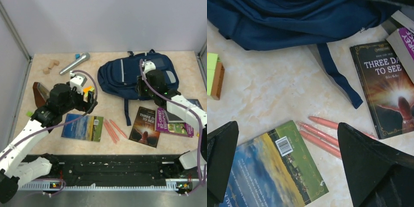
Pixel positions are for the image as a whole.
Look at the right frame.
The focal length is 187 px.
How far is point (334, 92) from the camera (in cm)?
39.0
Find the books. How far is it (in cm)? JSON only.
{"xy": [398, 90], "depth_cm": 40.2}
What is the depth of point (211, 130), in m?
0.339
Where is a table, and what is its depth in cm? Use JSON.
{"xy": [272, 90], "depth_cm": 37.2}
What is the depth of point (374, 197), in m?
0.084
